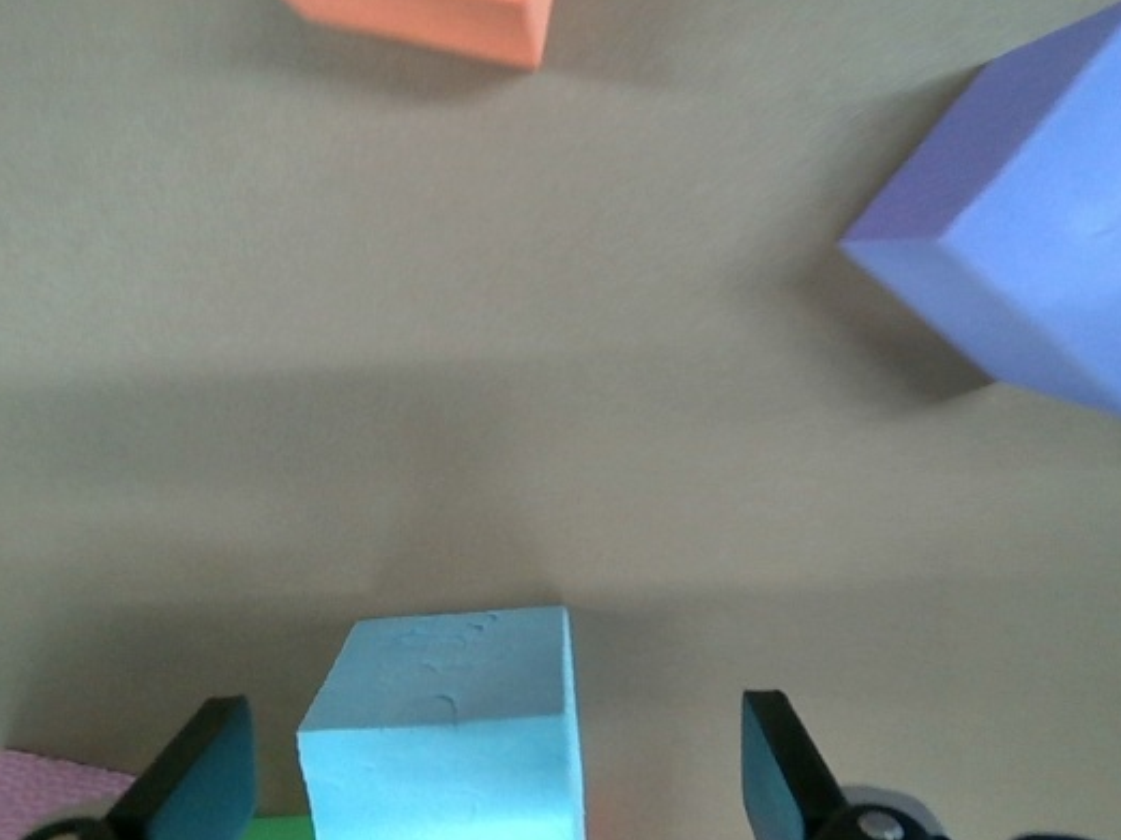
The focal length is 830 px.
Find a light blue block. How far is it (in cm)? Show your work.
Pixel: (441, 740)
Endpoints: (305, 780), (580, 761)
Apparent size = sqrt((580 - 305)^2 + (780 - 761)^2) = 276 px
Actual size ≈ 6.0 cm
Depth = focal length * actual size / apparent size = 830 * 6.0 / 276 = 18.0 cm
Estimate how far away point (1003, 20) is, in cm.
20.9
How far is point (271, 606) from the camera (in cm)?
24.0
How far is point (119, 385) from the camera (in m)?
0.230
